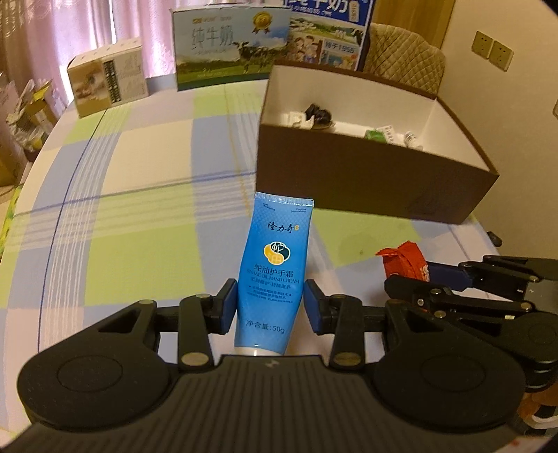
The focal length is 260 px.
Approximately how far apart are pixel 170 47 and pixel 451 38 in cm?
139.4

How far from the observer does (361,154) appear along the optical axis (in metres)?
0.268

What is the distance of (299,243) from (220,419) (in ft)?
0.457

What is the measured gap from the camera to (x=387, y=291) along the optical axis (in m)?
0.177

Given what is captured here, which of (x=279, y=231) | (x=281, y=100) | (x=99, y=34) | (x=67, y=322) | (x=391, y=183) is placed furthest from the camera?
(x=99, y=34)

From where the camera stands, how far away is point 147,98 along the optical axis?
1.663 ft

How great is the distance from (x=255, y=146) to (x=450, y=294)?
0.363 m

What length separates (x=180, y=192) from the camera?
344 mm

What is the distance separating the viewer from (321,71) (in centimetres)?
41.0

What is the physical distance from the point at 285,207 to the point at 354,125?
1.262 feet

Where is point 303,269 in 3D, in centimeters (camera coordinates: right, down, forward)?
(2.0, 3.0, 16.4)

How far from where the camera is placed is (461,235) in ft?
1.114

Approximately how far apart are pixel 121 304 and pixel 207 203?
0.553 feet

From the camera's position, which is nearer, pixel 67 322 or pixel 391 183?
pixel 67 322

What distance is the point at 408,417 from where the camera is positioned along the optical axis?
3.7 cm

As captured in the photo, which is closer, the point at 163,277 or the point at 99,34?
the point at 163,277

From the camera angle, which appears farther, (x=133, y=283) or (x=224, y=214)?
(x=224, y=214)

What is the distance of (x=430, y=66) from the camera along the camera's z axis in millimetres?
701

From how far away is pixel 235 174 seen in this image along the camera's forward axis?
37.3 cm

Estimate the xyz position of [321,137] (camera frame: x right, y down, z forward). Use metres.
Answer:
(0.051, -0.087, 0.256)

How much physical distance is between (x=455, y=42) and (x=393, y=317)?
1104 millimetres

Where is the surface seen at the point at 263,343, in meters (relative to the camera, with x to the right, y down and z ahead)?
(-0.005, 0.069, 0.138)

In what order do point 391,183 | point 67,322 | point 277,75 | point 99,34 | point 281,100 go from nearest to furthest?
point 67,322, point 391,183, point 277,75, point 281,100, point 99,34
